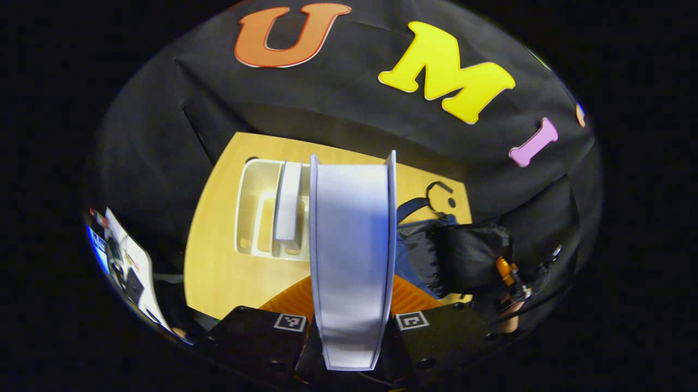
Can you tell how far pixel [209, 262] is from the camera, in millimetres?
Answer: Roughly 347 mm
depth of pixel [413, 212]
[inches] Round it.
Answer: Roughly 23 in
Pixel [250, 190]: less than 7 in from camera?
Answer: No
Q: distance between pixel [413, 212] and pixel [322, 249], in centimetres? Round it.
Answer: Roughly 55 cm
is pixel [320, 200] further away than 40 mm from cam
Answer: Yes
